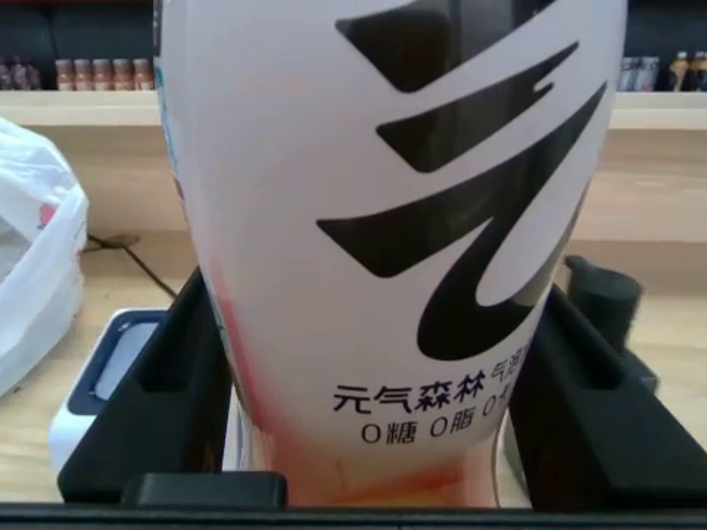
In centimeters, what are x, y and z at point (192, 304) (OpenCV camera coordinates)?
(-3.3, 0.8, 9.6)

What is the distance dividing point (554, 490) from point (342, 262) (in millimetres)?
56

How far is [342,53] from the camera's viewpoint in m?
0.048

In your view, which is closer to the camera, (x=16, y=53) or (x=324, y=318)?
(x=324, y=318)

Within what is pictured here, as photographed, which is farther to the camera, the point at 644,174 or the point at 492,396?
the point at 644,174

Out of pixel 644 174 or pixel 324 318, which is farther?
pixel 644 174

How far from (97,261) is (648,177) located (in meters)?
0.645

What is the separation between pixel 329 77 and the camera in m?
0.049

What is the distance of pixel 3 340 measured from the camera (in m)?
0.328

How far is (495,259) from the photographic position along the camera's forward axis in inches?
2.56

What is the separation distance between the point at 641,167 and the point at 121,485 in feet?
2.055

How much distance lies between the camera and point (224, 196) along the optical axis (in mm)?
59

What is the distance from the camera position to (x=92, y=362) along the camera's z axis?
285mm

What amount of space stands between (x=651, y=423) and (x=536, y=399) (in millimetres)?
19

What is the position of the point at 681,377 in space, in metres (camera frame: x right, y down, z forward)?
(0.257, 0.089, 0.389)

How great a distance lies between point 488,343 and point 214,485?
0.143 ft

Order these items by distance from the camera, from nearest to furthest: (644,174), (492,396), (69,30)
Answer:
(492,396)
(644,174)
(69,30)

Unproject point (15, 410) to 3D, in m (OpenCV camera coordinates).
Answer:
(-0.247, 0.106, 0.332)

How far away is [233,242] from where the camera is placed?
0.063m

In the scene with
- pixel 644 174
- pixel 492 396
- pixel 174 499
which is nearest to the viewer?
pixel 174 499

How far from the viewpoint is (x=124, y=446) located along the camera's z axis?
0.222 ft

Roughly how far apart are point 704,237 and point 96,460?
28.00 inches

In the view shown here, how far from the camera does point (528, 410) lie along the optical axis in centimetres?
9.4
